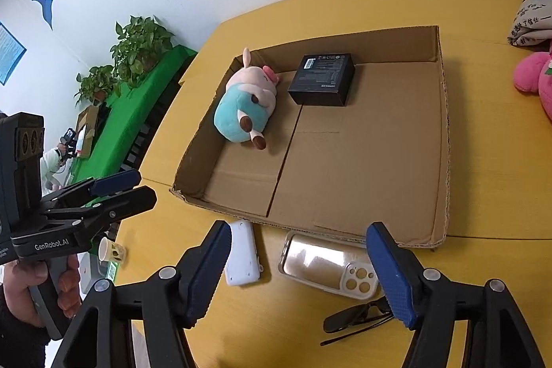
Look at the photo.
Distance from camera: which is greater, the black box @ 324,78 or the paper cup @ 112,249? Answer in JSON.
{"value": "paper cup"}
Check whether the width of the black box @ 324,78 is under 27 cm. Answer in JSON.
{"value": true}
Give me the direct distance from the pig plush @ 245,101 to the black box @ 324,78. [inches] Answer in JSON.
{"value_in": 5.6}
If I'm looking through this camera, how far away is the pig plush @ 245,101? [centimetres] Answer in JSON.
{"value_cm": 39.9}
